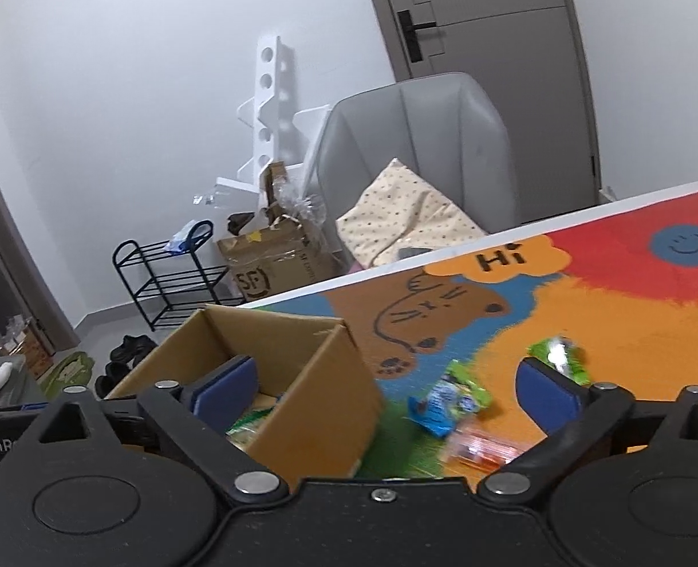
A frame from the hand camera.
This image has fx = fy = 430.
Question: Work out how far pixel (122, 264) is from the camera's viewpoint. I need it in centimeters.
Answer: approximately 214.5 centimeters

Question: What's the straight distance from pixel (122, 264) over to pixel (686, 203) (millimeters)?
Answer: approximately 2421 millimeters

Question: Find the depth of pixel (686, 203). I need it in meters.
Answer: approximately 0.417 meters

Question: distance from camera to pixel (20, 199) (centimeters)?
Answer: approximately 209.8 centimeters

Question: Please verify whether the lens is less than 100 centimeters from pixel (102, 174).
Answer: no

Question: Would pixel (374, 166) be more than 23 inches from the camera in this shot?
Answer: yes

